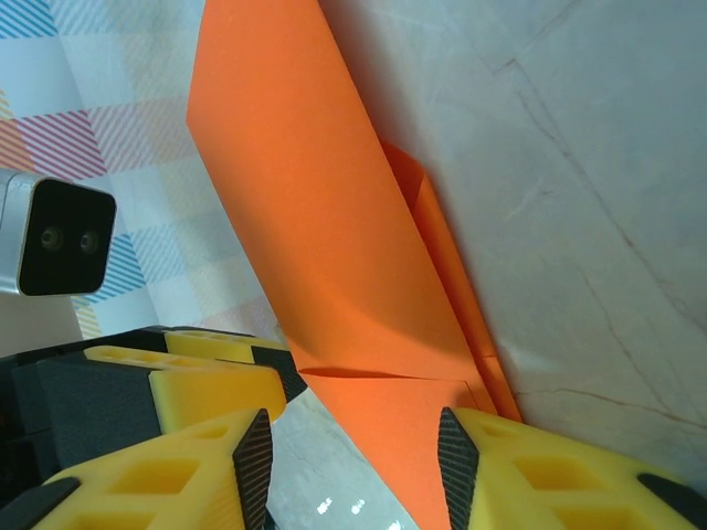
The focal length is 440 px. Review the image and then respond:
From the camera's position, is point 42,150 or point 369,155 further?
point 42,150

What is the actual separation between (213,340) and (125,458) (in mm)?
112

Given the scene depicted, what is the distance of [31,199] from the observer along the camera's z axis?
14.6 cm

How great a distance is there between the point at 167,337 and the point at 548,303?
158 millimetres

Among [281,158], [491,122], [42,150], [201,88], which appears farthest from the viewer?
[42,150]

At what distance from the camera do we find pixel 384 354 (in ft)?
0.36

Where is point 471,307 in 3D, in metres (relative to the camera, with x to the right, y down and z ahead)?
(0.024, 0.008, 0.084)

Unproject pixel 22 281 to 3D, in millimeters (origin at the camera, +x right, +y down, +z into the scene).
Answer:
(-111, 5, 147)

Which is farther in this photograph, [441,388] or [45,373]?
[45,373]

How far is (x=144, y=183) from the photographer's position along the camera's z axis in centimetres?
34.6

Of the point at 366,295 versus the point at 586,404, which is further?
the point at 366,295

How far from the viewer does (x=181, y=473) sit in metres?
0.07

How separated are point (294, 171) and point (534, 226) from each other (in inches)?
2.60

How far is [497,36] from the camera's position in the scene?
0.06 meters

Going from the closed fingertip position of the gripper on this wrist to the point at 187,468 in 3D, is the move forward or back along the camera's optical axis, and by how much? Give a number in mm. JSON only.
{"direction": "back", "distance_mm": 22}

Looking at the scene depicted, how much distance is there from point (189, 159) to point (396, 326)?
16.0 centimetres

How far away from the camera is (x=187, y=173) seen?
228 millimetres

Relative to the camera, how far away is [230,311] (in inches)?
9.88

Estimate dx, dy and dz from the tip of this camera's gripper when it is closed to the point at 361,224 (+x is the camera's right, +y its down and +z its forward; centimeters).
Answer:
(0.2, -4.5, 0.6)

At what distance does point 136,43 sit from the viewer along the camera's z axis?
0.740 ft

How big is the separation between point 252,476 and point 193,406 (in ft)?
0.16

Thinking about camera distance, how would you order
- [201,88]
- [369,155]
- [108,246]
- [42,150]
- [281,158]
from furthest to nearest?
1. [42,150]
2. [108,246]
3. [201,88]
4. [281,158]
5. [369,155]

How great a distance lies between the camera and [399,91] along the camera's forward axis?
8.2 centimetres

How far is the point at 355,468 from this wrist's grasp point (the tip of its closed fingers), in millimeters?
87

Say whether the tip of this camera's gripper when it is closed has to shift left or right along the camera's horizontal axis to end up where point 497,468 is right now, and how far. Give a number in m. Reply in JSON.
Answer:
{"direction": "right", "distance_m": 0.021}

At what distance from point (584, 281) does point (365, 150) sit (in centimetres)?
4.9

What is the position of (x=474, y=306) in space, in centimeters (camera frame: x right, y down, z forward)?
(2.4, 0.8, 8.3)
